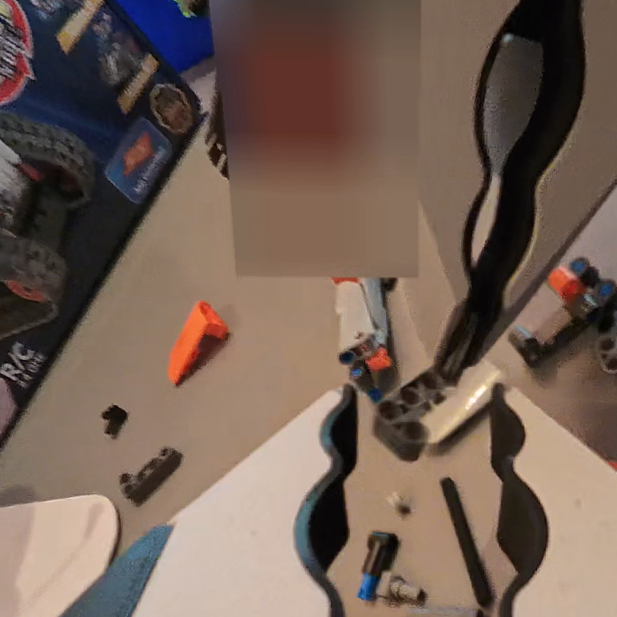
Can you tell how far the point at [145, 422] is from the camera (centimetres)? Format: JSON
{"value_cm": 34.2}

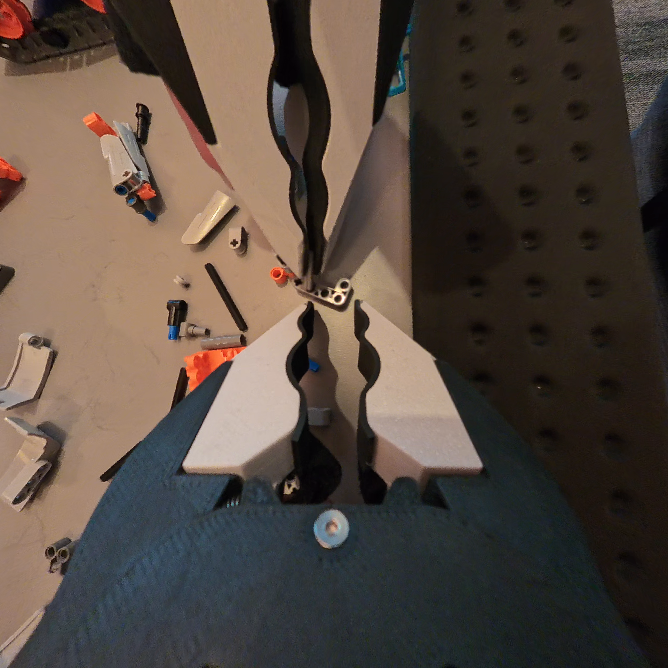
Can you tell how far the point at [414, 156] is from the camera (centimetres)? Format: JSON
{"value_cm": 15.2}

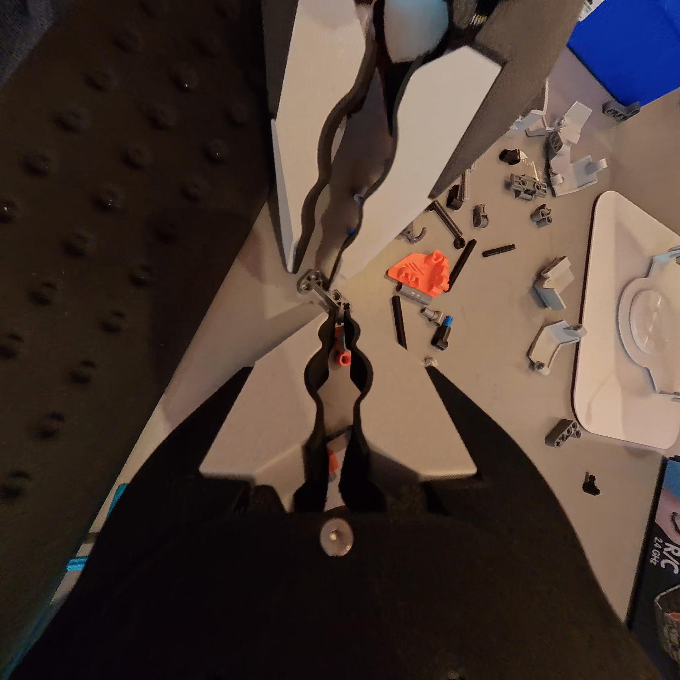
Can you tell how far the point at [499, 383] is from the camera (centimetres)? Format: JSON
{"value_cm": 21.4}

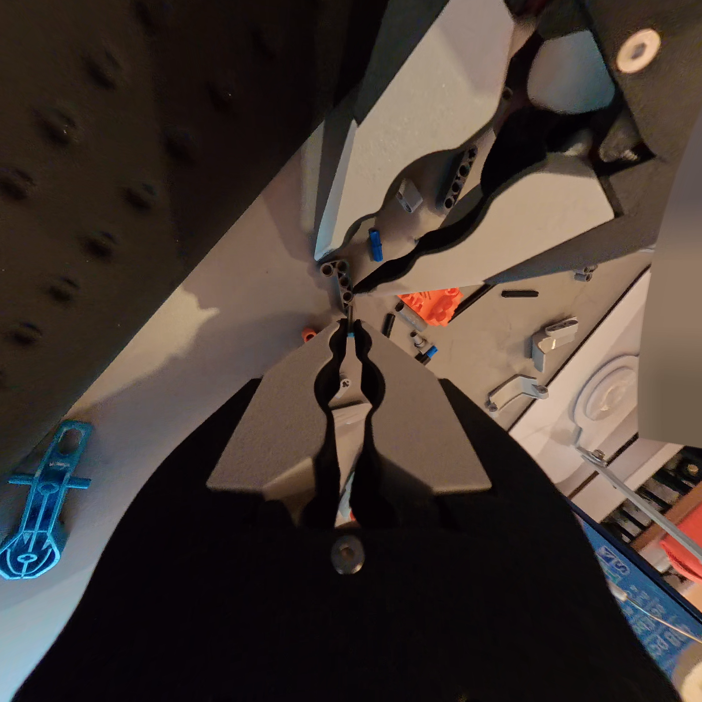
Can you tell how far the point at [425, 9] is from the camera (centimetres)? Format: JSON
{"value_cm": 6.8}

